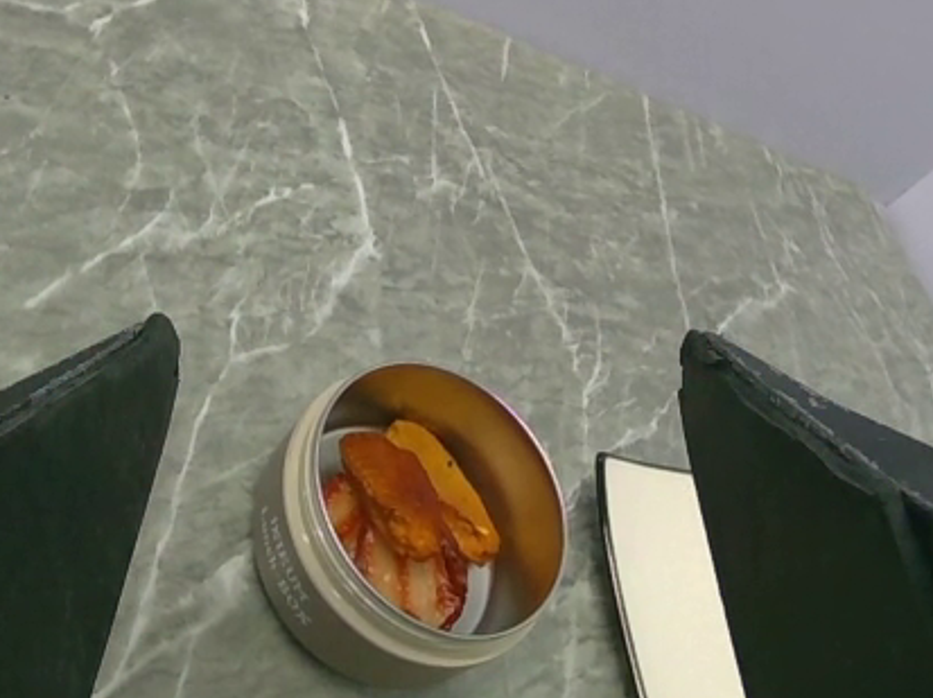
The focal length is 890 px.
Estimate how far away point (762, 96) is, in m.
0.816
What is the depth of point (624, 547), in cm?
40.3
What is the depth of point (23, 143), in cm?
38.7
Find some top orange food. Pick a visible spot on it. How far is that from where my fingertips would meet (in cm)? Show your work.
Where the fingertips would meet: pixel (424, 346), depth ≈ 14.9 cm
Top orange food: pixel (466, 511), depth ≈ 36.4 cm
Forward = object depth − fingertip depth = 36.4 − 14.9 = 21.5 cm
Right of the fingertips ≈ 0.9 cm
Down from the fingertips ≈ 9.4 cm
Distance = √(forward² + right² + down²) = √(21.5² + 0.9² + 9.4²) = 23.5 cm
